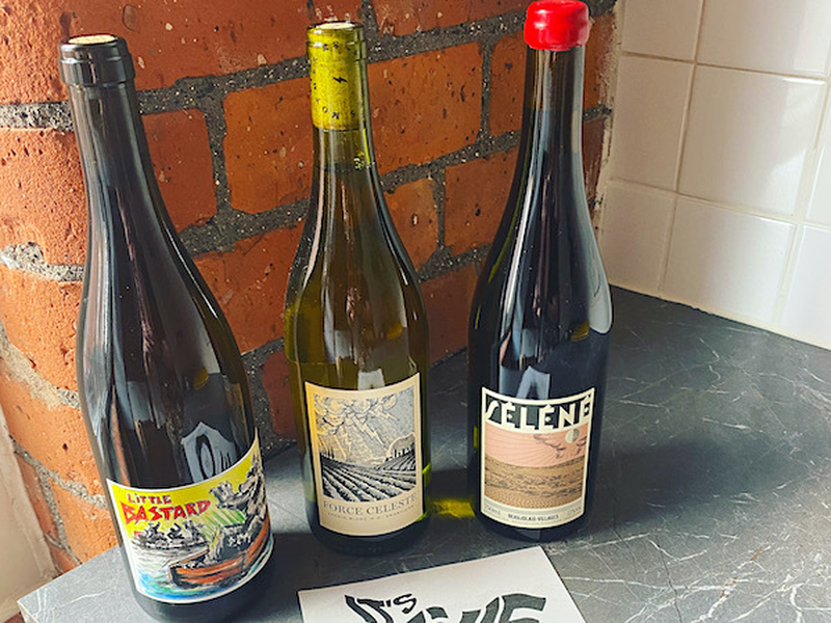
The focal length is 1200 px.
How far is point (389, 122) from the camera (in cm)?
74.1
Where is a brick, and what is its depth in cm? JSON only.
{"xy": [268, 145], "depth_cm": 68.3}
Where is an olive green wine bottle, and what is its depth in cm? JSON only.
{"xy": [355, 325], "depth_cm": 65.3}
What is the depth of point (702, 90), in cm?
85.6
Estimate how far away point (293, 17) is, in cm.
66.9
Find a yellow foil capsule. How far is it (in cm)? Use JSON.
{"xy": [336, 74], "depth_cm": 56.3}
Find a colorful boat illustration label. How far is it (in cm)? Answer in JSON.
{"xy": [196, 534], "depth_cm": 59.1}
